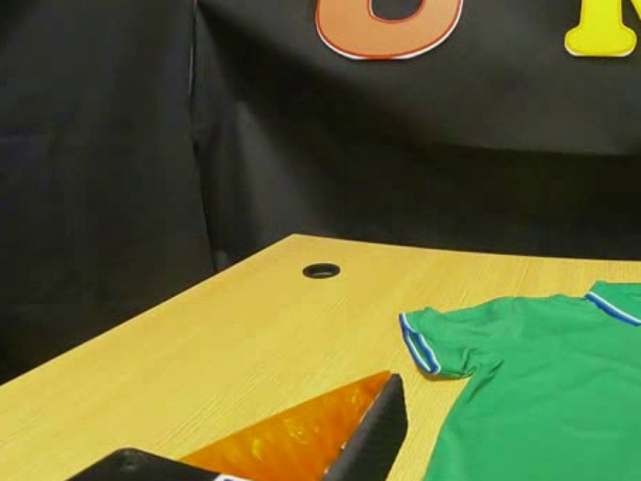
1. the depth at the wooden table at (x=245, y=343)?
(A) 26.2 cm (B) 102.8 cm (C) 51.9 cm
(C) 51.9 cm
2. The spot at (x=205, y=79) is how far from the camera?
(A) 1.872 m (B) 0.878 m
(B) 0.878 m
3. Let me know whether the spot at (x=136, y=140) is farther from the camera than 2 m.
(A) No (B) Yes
(A) No
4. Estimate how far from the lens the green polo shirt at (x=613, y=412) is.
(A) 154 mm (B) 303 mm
(B) 303 mm
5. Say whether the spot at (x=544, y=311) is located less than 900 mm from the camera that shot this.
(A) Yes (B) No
(A) Yes
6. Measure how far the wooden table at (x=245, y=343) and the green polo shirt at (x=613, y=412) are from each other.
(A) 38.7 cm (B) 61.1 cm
(A) 38.7 cm
